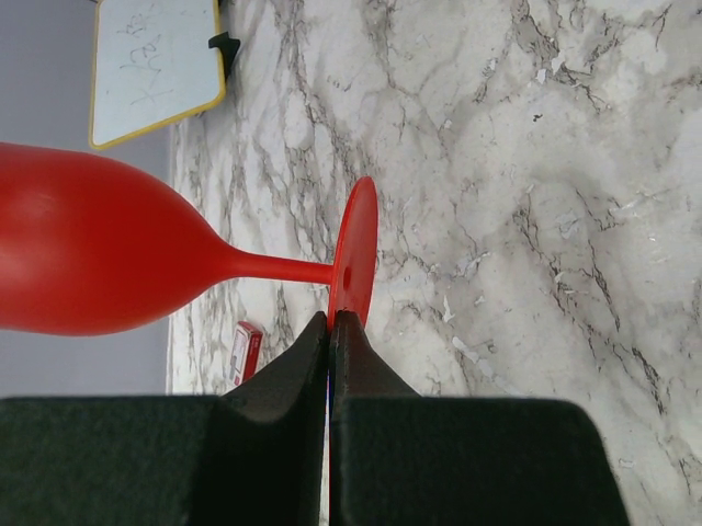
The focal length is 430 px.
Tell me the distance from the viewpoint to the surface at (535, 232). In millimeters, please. about 245 millimeters
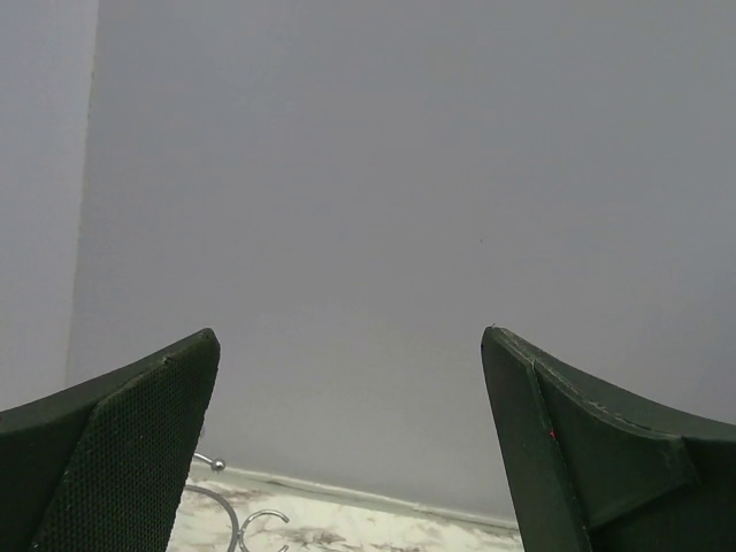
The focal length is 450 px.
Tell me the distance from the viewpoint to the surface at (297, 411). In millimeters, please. about 758 millimeters
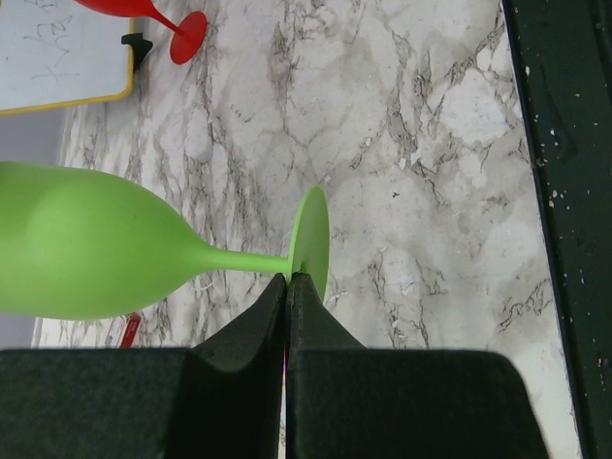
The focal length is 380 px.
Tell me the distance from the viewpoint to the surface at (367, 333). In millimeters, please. about 279 millimeters
